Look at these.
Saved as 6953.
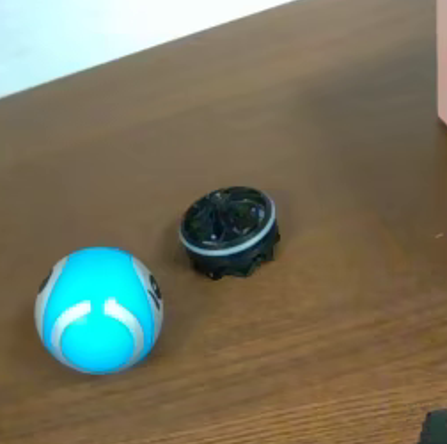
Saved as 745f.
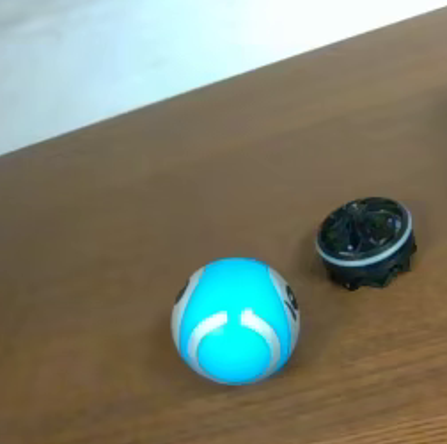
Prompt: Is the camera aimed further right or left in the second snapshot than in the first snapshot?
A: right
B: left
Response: B: left

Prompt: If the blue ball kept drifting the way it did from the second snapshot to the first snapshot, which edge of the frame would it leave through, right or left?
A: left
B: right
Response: A: left

